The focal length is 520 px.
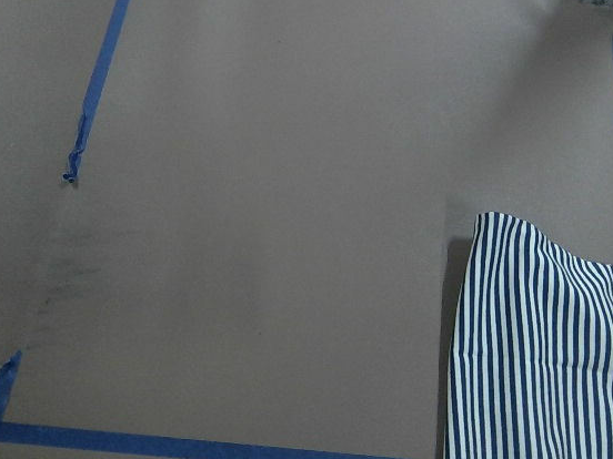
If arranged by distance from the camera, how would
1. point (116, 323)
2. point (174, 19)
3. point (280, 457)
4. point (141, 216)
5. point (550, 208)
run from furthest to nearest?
1. point (174, 19)
2. point (550, 208)
3. point (141, 216)
4. point (116, 323)
5. point (280, 457)

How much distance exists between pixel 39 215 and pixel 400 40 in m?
0.288

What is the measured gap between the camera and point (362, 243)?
0.337 m

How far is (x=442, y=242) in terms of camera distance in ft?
1.124

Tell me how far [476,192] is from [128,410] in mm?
261

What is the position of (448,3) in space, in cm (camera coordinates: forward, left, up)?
(42.1, -11.7, 18.7)

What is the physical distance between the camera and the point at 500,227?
337 mm

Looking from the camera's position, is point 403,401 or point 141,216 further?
point 141,216

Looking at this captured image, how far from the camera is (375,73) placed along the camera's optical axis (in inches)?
15.30

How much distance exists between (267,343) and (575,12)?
0.377 m

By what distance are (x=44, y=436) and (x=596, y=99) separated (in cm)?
44.1

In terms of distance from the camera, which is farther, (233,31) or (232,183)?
(233,31)

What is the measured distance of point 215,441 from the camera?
28.7 centimetres

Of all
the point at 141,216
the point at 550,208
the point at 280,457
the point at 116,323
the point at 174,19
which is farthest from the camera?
the point at 174,19

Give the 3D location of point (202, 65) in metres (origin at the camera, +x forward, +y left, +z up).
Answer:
(0.378, 0.076, 0.119)

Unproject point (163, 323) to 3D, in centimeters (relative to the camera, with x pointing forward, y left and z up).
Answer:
(30.8, 8.4, -5.5)

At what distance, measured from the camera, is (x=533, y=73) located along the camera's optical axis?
1.317ft

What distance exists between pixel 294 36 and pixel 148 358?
256mm

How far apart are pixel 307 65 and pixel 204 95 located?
8.0cm

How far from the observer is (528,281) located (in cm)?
32.9

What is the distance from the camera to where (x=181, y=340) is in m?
0.305

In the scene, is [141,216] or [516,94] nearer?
[141,216]

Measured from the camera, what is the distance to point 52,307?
306mm
